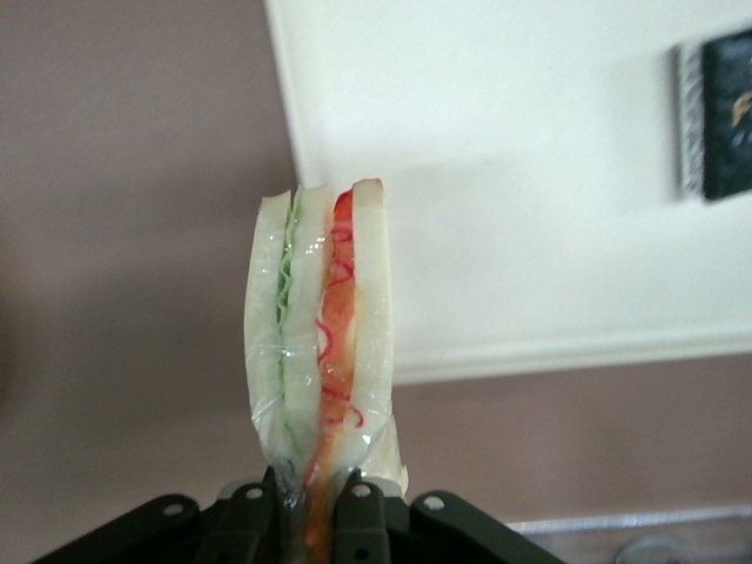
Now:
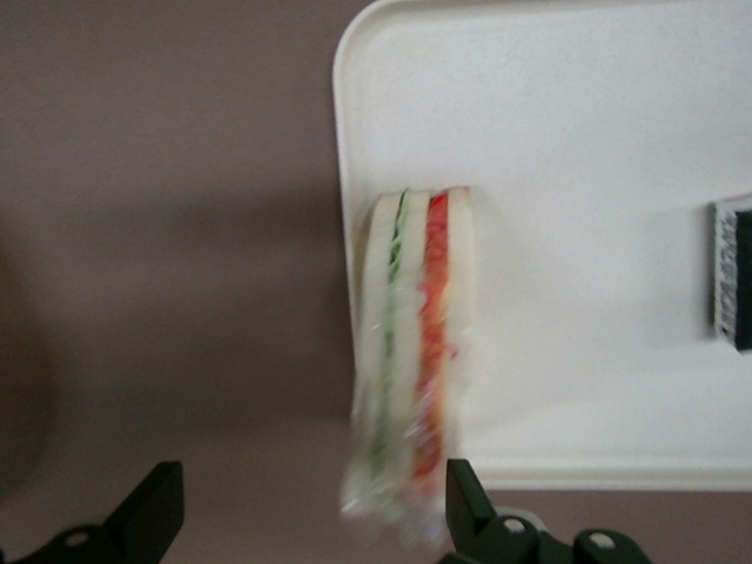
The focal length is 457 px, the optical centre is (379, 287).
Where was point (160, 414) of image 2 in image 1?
[127, 329]
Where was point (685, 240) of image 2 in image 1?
[649, 89]
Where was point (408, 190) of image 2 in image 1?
moved
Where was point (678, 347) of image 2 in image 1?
[646, 209]
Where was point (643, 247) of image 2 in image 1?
[606, 101]
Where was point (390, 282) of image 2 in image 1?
moved
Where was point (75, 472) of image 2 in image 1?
[51, 399]
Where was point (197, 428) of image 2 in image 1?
[167, 341]
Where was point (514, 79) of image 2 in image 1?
out of view
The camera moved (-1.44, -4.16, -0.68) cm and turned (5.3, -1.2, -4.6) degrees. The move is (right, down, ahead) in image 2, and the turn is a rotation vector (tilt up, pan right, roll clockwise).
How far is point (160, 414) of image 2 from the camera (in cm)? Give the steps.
In image 1: (127, 329)
Lens distortion: small
With the camera's turn undone = (127, 329) rotated by (-5.3, 1.2, 4.6) degrees = (132, 351)
Disparity in y = 351 − 414 = -63 px
Pixels from centre = 351 − 287 = 64 px
Depth = (focal length × move down − pixels from centre × move ahead) ÷ disparity = (457 × (-4.16) − 64 × (-0.68)) ÷ (-63) = (-1901.12 − (-43.52)) ÷ (-63) = -1857.6 ÷ (-63) = 29.5 cm
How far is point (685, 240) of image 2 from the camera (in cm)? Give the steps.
In image 1: (649, 89)
Lens distortion: small
With the camera's turn undone = (649, 89) rotated by (-5.3, 1.2, 4.6) degrees = (666, 157)
Disparity in y = 157 − 240 = -83 px
Pixels from centre = 157 − 287 = -130 px
Depth = (focal length × move down − pixels from centre × move ahead) ÷ disparity = (457 × (-4.16) − (-130) × (-0.68)) ÷ (-83) = (-1901.12 − 88.4) ÷ (-83) = -1989.52 ÷ (-83) = 24.0 cm
